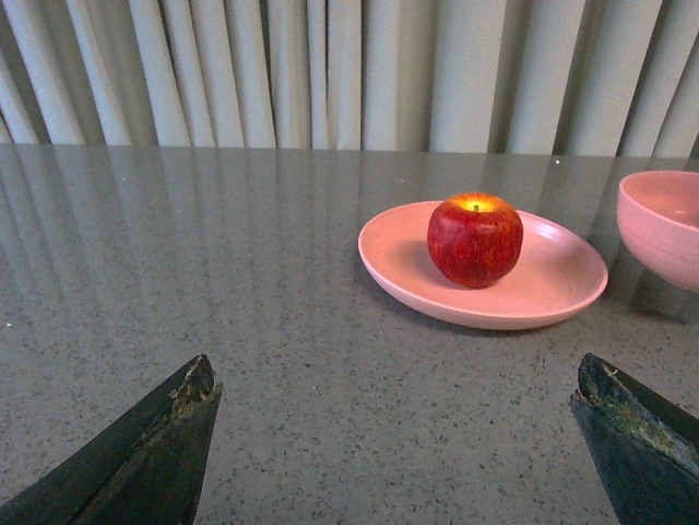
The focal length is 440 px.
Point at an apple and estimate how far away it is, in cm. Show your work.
Position in the image: (474, 230)
Endpoints: (427, 240), (522, 240)
Size in the image = 522 − 427 = 95 px
Physical size ≈ 6.9 cm
Distance = focal length × physical size / size in the image = 440 × 6.9 / 95 = 32.0 cm
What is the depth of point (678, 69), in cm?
63.8
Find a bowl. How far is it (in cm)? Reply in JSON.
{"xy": [659, 201], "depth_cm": 38.0}
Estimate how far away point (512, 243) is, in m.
0.314
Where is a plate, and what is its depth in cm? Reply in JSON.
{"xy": [559, 273], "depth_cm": 35.6}
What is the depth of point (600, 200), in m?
0.548
